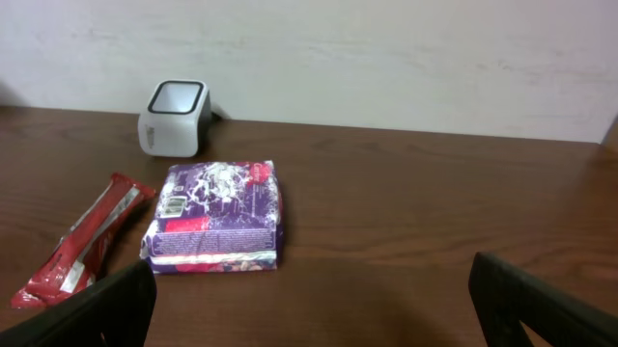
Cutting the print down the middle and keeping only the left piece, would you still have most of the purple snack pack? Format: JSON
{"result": "yes"}
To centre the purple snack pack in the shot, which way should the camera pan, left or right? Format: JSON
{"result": "left"}
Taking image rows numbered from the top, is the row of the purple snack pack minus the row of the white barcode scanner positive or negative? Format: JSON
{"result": "positive"}
